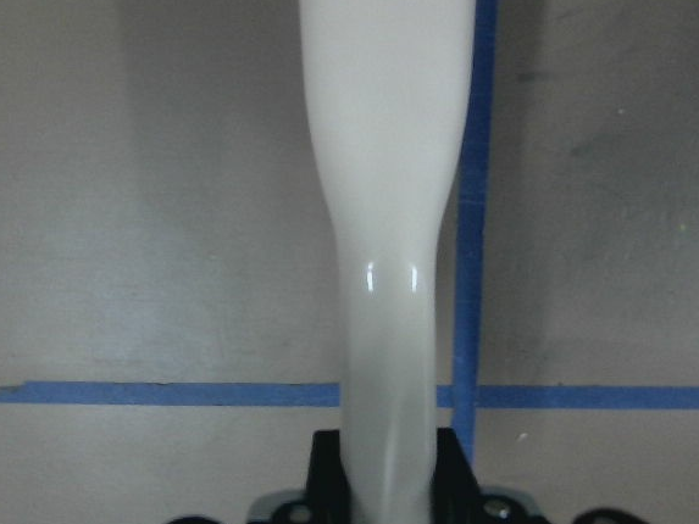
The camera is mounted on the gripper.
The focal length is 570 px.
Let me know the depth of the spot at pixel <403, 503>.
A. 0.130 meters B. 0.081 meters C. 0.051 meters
A.
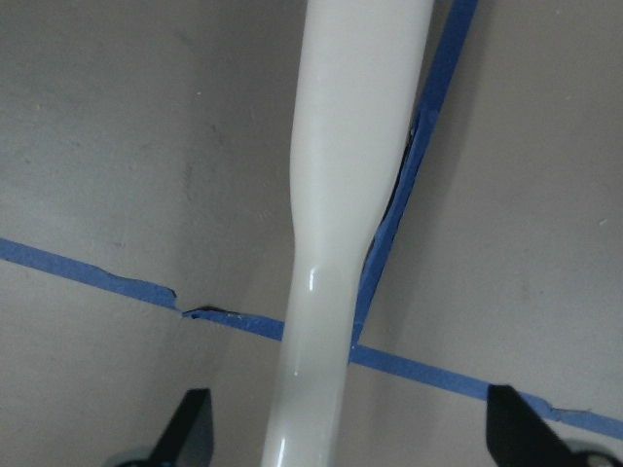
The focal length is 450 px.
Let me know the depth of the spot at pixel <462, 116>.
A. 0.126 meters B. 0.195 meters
B.
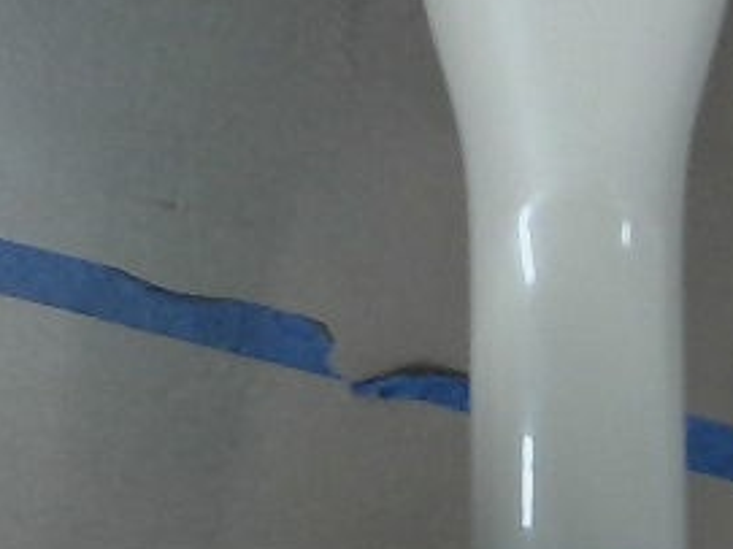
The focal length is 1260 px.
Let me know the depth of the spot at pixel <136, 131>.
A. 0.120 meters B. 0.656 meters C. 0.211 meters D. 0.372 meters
C.
